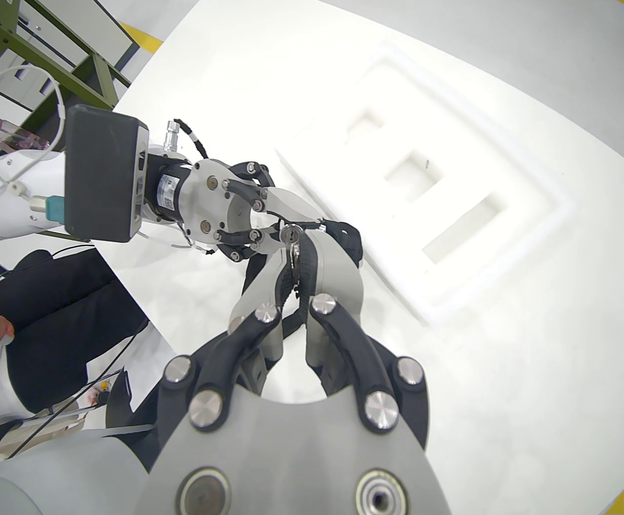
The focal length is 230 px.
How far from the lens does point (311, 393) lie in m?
0.307

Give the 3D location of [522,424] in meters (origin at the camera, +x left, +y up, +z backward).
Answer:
(-0.258, -0.201, -0.241)

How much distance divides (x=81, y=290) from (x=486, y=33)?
176.5cm

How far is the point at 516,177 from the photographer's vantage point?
0.244m

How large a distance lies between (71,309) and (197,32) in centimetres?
69.7

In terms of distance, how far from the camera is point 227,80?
39.4 cm

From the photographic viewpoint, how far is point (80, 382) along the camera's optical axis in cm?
59.9

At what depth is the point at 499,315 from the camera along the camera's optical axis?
26.2 centimetres

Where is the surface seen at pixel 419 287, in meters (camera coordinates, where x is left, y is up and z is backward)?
(-0.129, -0.040, -0.251)

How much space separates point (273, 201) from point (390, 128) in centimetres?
20.3

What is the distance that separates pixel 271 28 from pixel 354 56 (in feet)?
0.551

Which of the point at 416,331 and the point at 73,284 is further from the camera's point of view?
the point at 73,284

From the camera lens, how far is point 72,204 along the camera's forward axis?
0.428 ft

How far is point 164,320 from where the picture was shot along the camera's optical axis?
37.5 cm

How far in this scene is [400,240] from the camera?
10.43 inches

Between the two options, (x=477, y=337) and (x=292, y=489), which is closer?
(x=292, y=489)

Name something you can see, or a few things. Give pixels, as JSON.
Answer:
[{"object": "teal plug", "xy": [48, 209]}]

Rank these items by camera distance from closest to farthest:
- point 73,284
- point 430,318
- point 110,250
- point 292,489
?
1. point 292,489
2. point 430,318
3. point 110,250
4. point 73,284
